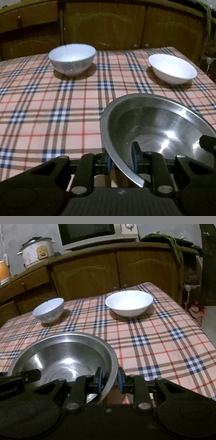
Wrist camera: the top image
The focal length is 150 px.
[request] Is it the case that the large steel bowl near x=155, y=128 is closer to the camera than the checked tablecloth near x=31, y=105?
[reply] yes
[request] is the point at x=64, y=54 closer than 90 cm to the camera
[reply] yes
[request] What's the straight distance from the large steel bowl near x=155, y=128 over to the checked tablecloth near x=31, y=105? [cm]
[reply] It comes to 27.4 cm.
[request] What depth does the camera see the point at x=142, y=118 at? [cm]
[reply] 20.6 cm from the camera.
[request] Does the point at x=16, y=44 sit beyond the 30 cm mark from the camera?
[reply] yes
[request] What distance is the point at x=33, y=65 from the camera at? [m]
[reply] Around 0.457 m.
